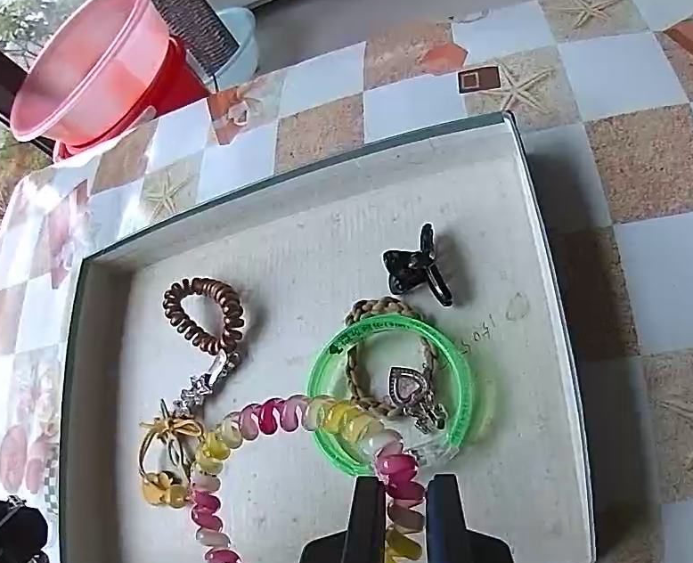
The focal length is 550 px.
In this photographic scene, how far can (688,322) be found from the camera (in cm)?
20.6

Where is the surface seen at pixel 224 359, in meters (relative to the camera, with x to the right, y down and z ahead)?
(-0.065, 0.040, 0.286)

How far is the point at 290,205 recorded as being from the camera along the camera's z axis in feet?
1.033

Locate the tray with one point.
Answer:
(558,372)

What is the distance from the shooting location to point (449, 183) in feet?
0.937

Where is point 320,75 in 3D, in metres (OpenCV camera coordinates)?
(-0.021, -0.147, 0.372)

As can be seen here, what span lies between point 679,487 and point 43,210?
0.522m

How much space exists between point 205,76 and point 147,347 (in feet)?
3.433

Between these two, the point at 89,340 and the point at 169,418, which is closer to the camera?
the point at 169,418

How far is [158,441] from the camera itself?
0.984 feet

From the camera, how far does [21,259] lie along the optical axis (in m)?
0.439

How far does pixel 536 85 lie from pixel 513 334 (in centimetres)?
15.2

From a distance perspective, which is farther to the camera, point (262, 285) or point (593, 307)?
point (262, 285)

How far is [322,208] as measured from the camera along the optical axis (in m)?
0.314

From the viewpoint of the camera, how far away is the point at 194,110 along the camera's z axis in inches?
16.64

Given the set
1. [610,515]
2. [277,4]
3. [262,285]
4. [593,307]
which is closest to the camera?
[610,515]

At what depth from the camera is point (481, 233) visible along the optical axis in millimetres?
264

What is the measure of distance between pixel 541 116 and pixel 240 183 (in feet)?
0.631
